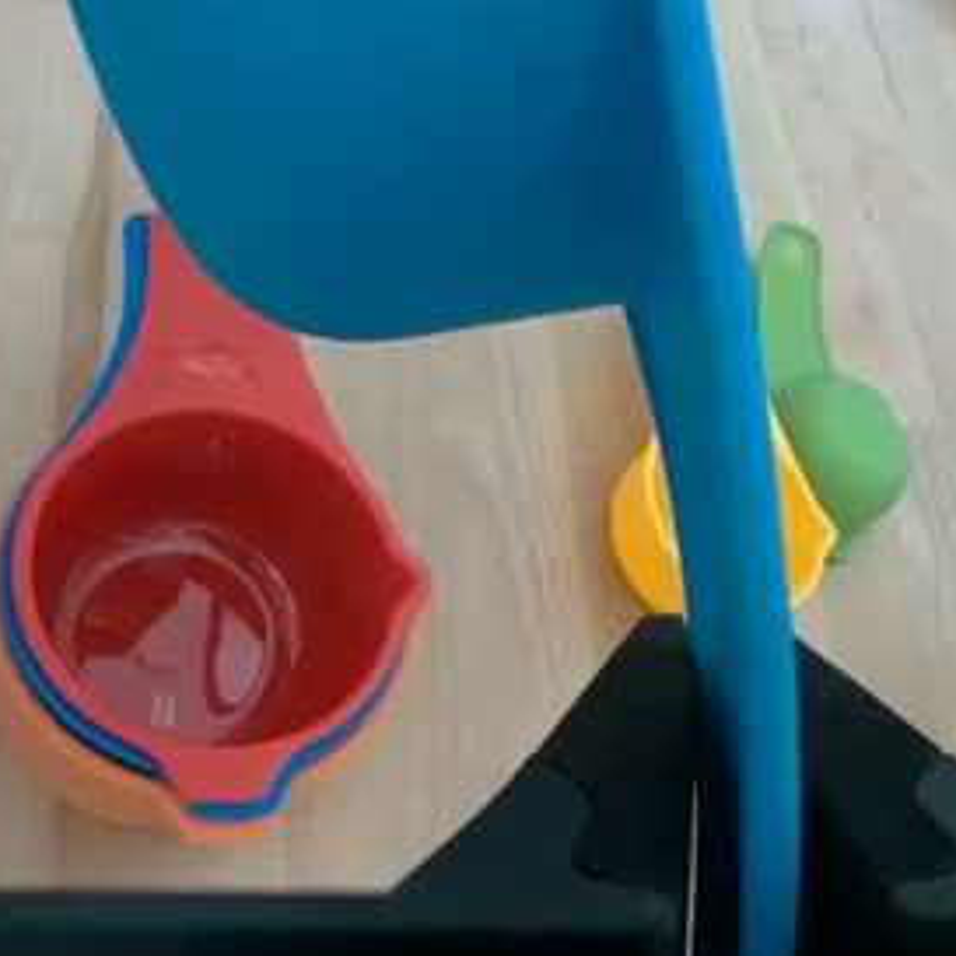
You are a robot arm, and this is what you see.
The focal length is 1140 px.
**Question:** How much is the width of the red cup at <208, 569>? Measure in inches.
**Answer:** approx. 3.1 inches

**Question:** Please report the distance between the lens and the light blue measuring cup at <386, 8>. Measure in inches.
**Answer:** approx. 3.1 inches

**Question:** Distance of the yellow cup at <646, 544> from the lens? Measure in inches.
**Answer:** approx. 12.8 inches

